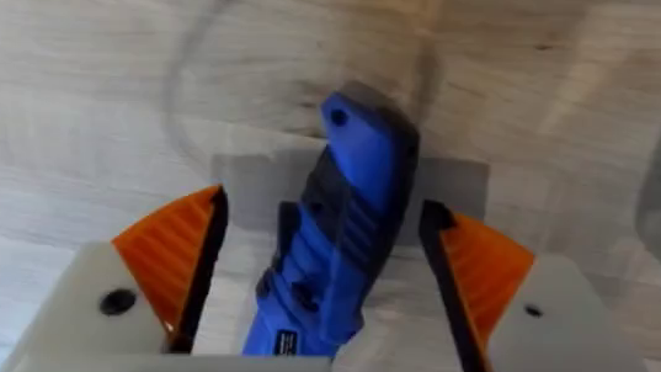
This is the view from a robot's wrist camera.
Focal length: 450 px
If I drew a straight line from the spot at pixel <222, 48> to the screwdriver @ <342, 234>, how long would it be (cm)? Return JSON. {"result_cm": 10.1}
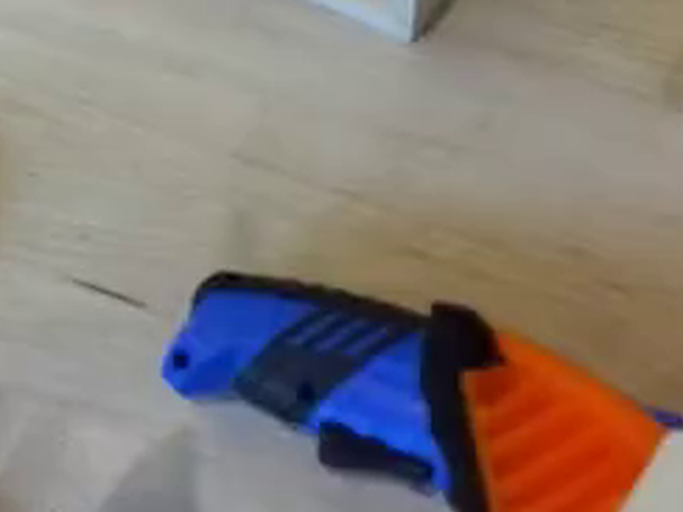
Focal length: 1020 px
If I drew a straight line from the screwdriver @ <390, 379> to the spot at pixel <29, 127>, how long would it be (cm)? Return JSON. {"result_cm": 17.5}
